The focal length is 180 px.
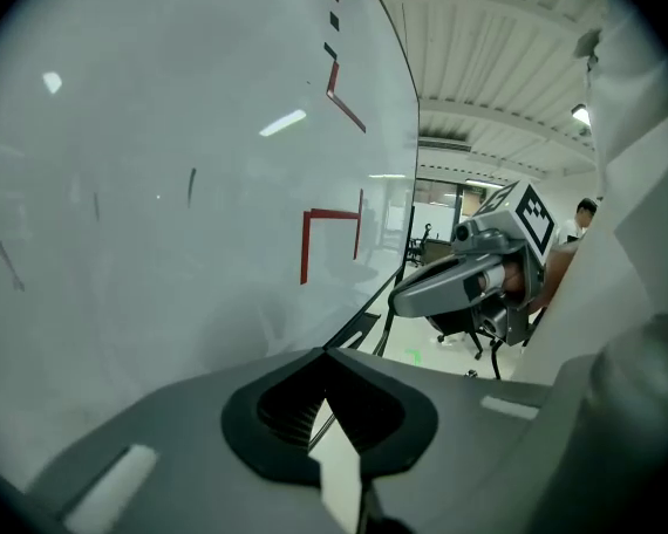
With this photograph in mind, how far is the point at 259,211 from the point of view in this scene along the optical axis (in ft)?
0.416

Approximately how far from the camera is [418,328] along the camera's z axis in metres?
1.787

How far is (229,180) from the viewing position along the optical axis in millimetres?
99

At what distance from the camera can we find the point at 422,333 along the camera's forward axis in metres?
1.714

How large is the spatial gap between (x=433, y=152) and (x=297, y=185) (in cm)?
444.0

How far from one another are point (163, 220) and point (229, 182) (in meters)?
0.048

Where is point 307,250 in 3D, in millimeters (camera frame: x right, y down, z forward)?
(-29, -19, 191)

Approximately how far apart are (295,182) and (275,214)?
1.53 inches

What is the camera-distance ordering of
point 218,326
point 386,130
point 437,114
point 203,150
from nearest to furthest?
point 203,150 → point 218,326 → point 386,130 → point 437,114

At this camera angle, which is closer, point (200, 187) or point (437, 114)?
point (200, 187)

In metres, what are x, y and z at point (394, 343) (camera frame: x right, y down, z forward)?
(0.568, 0.720, 1.547)

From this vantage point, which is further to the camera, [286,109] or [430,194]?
[430,194]

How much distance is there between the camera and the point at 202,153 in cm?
7.8

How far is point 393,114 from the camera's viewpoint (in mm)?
354

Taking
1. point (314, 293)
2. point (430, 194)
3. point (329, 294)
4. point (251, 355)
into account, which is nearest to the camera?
point (251, 355)

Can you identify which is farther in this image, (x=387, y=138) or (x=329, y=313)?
(x=387, y=138)

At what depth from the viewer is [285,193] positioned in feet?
0.473

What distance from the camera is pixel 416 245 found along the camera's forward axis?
4308mm

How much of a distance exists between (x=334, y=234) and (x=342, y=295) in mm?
118

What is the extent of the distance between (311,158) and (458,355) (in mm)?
1966

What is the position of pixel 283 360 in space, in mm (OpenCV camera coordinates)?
(-29, 54, 93)

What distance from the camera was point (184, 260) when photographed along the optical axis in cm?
8.6

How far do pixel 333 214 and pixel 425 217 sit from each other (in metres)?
4.665
